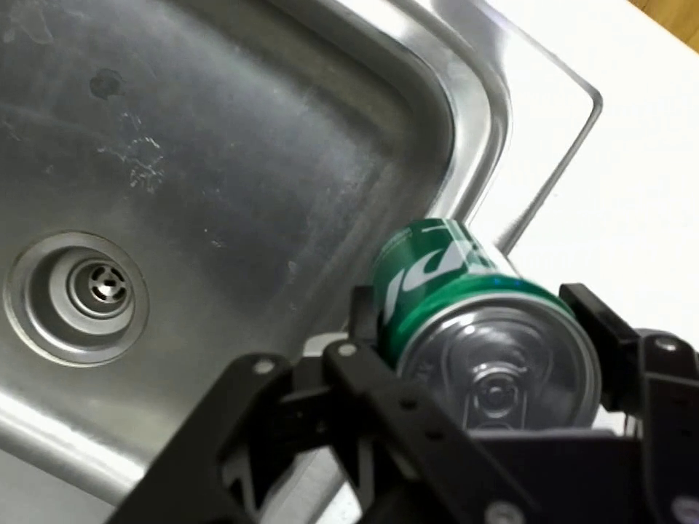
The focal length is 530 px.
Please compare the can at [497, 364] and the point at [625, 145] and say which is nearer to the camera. The can at [497, 364]
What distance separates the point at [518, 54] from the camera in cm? 27.5cm
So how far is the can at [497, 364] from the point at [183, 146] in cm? 34.0cm
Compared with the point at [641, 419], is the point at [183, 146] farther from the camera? Yes
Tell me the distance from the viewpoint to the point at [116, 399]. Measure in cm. 46.1cm
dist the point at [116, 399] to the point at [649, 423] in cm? 45.5cm
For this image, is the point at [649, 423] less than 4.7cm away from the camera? No
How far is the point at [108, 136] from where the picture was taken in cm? 41.3cm
